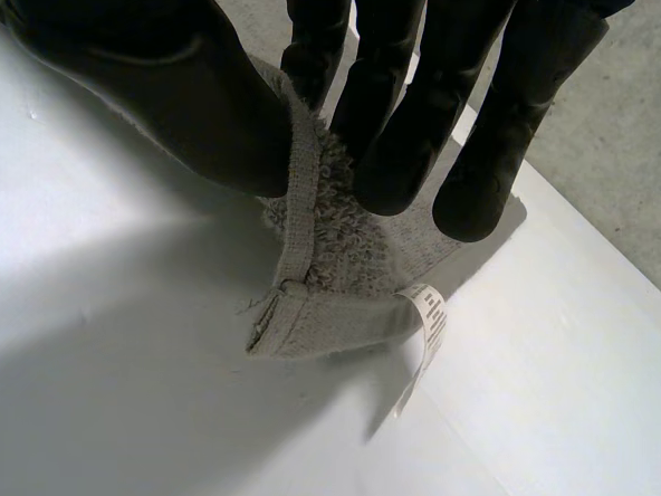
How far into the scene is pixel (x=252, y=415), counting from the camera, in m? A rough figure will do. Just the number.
0.13
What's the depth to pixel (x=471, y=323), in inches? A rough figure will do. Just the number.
10
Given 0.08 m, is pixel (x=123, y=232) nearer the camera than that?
No.
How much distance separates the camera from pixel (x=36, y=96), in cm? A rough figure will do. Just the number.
16
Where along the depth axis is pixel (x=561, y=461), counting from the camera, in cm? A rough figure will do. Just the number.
21
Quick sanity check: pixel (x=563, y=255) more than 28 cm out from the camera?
Yes.
